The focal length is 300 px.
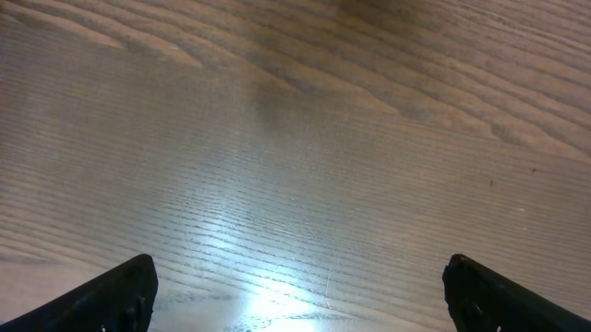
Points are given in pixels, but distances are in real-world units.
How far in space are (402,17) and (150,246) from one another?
278 mm

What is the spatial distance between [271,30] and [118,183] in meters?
0.175

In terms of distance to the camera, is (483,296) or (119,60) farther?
(119,60)

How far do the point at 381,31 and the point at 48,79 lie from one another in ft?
0.867

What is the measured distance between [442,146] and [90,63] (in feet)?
0.951

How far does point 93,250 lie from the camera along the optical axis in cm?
25.0

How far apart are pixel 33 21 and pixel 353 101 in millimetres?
253

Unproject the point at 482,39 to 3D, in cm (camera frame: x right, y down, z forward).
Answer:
(14.8, -10.3, 23.9)

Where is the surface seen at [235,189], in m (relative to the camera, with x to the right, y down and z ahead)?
(-0.052, 0.019, 0.248)

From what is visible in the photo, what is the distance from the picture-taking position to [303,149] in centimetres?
24.6

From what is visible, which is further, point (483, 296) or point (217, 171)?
point (217, 171)

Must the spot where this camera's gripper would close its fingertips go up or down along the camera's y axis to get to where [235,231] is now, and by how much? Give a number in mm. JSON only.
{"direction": "down", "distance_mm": 20}

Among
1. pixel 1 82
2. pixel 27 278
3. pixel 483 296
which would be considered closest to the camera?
pixel 483 296

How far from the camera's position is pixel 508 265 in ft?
0.869

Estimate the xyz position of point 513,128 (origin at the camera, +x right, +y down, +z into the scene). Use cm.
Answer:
(18.1, -3.2, 24.9)

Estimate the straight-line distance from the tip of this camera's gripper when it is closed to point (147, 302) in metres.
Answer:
0.046

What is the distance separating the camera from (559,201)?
0.259 metres

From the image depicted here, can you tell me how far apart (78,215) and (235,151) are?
141mm

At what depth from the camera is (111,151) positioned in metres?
0.240

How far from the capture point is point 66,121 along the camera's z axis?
23.6cm

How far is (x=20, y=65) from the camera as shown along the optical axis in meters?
0.230

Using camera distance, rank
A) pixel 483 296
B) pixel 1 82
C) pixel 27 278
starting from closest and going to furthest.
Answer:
pixel 483 296
pixel 1 82
pixel 27 278

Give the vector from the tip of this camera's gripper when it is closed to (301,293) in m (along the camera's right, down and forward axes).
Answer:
(0.004, 0.078, 0.167)

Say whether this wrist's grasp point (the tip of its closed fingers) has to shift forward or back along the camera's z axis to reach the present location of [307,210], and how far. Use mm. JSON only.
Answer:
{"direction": "forward", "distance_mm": 157}

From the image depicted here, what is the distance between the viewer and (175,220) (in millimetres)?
249

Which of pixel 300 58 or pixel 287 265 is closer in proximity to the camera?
pixel 300 58

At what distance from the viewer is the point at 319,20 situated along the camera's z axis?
9.18 inches
